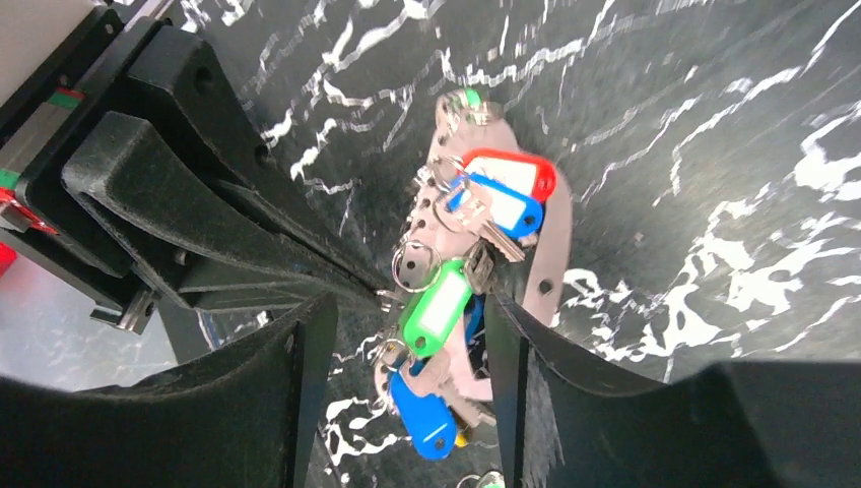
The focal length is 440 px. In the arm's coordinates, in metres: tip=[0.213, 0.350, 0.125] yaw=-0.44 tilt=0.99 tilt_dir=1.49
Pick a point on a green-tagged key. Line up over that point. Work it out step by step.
Green-tagged key: pixel (432, 314)
Going straight down, the gripper lands at: (475, 290)
Offset right in the image ≈ -0.016 m
Offset up in the image ≈ -0.011 m
Image right, in the arm's axes = (cos(yaw), sin(yaw)) = (cos(-0.44), sin(-0.44)) = (0.905, -0.426)
Image up, in the arm's axes = (-sin(yaw), cos(yaw)) = (0.426, 0.905)
Move = offset right × image right + offset up × image up = -0.016 × (0.905, -0.426) + (-0.011) × (0.426, 0.905) = (-0.019, -0.003) m
Target = tip + move = (0.213, 0.350) + (-0.019, -0.003) = (0.194, 0.347) m
Distance to move = √((-0.019)² + (-0.003)²) = 0.019 m
Already lined up (within 0.02 m)? 0.019 < 0.02, so yes
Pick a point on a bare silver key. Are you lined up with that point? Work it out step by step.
Bare silver key: pixel (470, 219)
Going straight down, the gripper lands at: (475, 290)
Offset right in the image ≈ -0.002 m
Offset up in the image ≈ 0.032 m
Image right, in the arm's axes = (cos(yaw), sin(yaw)) = (cos(-0.44), sin(-0.44)) = (0.905, -0.426)
Image up, in the arm's axes = (-sin(yaw), cos(yaw)) = (0.426, 0.905)
Move = offset right × image right + offset up × image up = -0.002 × (0.905, -0.426) + 0.032 × (0.426, 0.905) = (0.012, 0.030) m
Target = tip + move = (0.213, 0.350) + (0.012, 0.030) = (0.225, 0.380) m
Distance to move = √(0.012² + 0.030²) = 0.032 m
Lined up (within 0.02 m)? 0.032 ≥ 0.02, so no
